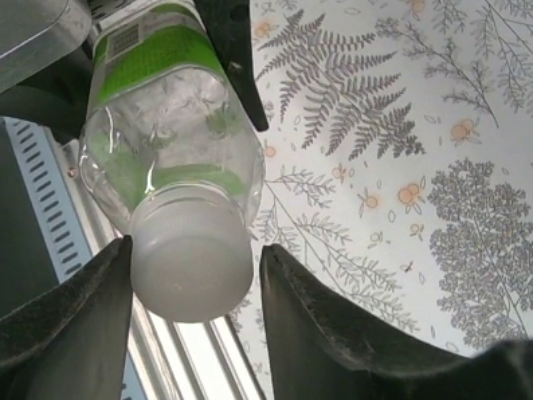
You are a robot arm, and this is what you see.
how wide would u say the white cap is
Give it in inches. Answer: 1.2 in
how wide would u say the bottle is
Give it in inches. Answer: 2.3 in
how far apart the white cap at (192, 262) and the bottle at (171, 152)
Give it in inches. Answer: 1.6 in
